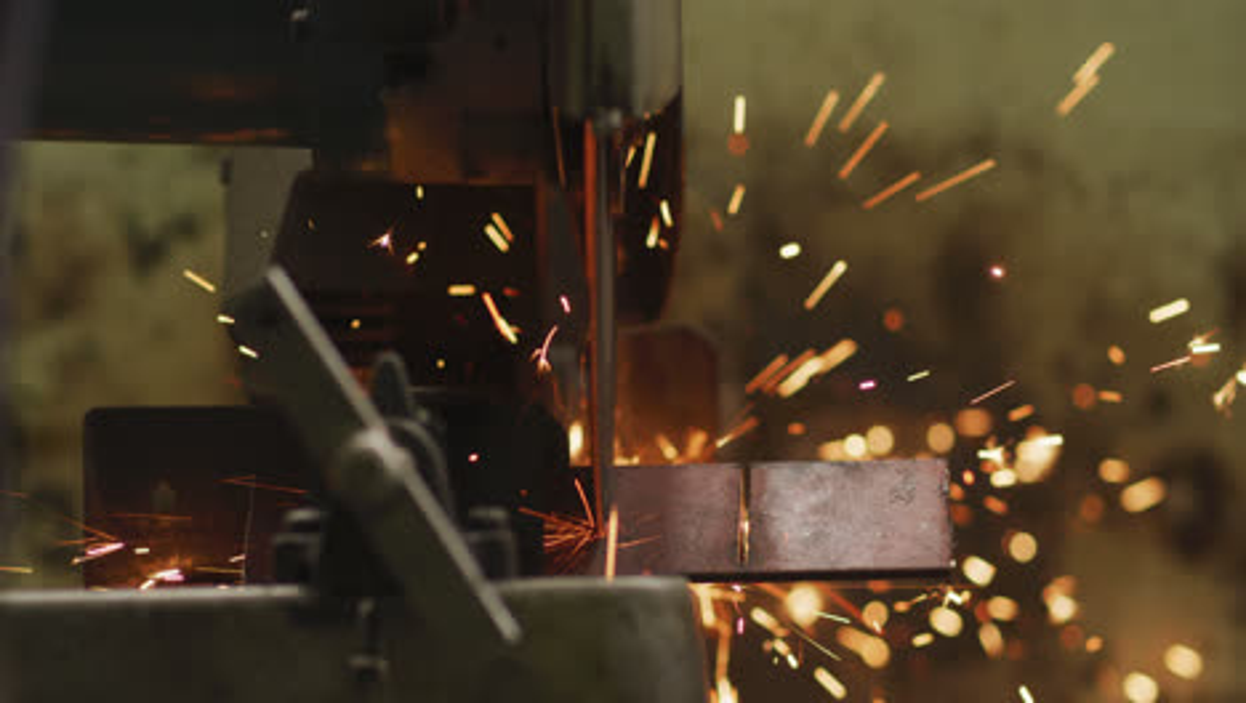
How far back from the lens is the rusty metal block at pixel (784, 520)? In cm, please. 62.0
